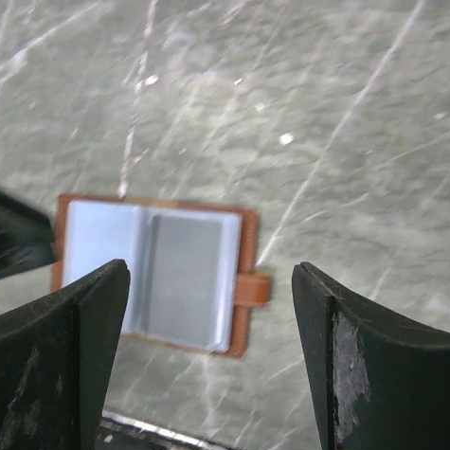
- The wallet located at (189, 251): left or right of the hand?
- Left
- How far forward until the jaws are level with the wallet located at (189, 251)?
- 6.8 centimetres
